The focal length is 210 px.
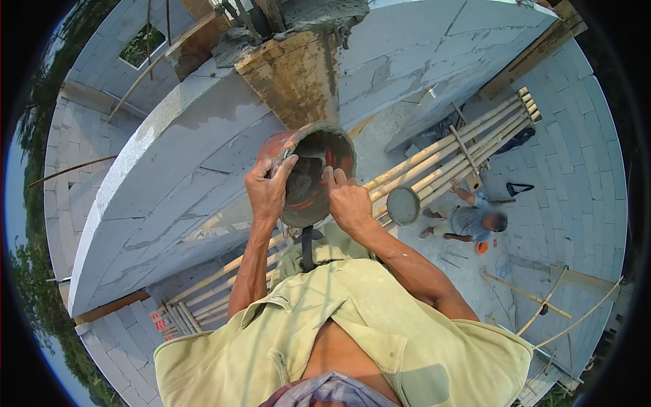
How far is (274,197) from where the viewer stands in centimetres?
35.4

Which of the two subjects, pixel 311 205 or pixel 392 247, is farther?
pixel 311 205

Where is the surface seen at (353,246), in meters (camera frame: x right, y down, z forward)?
(0.067, 0.108, 0.506)

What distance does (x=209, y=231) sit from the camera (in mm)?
1418

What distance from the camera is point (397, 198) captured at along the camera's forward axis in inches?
49.72

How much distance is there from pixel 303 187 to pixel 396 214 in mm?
871

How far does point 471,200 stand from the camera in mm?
1519

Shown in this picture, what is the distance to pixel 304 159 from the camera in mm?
575

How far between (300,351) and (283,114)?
0.47 meters

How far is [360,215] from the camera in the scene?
0.40m

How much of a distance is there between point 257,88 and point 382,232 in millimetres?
357

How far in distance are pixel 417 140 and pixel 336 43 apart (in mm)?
2991

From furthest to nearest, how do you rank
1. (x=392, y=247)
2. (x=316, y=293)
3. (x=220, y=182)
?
(x=220, y=182), (x=392, y=247), (x=316, y=293)

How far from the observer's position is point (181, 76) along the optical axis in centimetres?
25.5

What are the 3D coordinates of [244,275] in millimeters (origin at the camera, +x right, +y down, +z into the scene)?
(-157, 140, 361)

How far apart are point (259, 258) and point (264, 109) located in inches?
12.75

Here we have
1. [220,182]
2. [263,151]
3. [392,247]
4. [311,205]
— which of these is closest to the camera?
[392,247]

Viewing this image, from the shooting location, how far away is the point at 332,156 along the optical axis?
0.54 m

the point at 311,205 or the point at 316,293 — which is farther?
the point at 311,205

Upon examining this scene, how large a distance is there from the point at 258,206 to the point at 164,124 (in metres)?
0.24

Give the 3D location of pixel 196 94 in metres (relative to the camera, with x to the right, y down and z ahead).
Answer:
(-0.218, -0.181, 0.268)

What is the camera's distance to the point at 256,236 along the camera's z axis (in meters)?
0.36
